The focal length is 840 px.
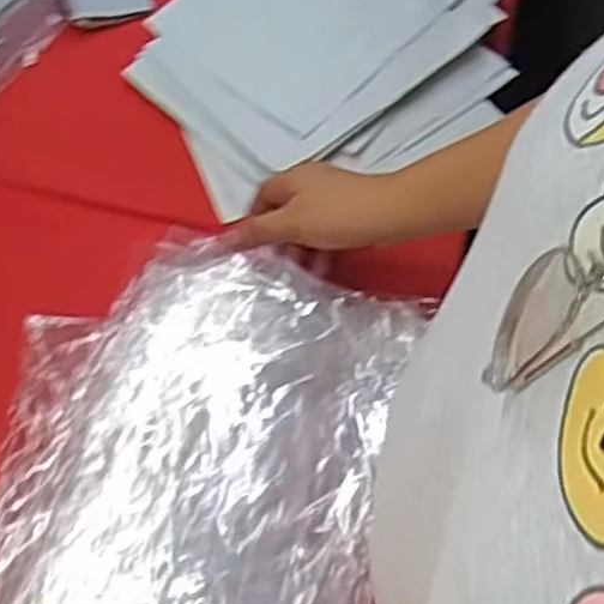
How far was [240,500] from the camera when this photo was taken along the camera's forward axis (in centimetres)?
60.9

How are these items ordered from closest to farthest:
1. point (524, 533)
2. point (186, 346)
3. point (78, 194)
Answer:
point (524, 533)
point (186, 346)
point (78, 194)

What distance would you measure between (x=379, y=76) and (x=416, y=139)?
0.245ft

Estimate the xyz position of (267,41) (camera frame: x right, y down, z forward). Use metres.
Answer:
(-0.033, -0.254, 0.801)

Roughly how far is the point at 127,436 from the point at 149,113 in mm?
303

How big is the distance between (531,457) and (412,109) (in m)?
0.543

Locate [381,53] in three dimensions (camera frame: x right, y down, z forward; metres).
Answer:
(0.077, -0.240, 0.796)

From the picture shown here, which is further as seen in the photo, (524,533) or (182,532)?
(182,532)

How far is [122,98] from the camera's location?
77.0cm

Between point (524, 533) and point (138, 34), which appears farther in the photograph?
point (138, 34)

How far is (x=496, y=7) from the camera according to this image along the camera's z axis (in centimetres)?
81.5

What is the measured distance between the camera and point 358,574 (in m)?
0.584

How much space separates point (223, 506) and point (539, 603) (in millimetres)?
385

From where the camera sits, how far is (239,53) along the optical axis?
2.600ft

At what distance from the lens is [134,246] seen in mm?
704

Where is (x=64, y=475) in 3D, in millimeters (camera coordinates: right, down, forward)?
(-172, 124, 616)

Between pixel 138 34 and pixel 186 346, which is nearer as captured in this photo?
pixel 186 346

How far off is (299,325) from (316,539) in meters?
0.157

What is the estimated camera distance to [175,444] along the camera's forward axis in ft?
2.051

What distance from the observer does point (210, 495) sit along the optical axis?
24.04 inches

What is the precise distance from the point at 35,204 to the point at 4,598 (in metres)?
0.314

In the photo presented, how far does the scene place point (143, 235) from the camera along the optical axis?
2.318 feet

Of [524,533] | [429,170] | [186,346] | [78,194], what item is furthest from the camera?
[78,194]
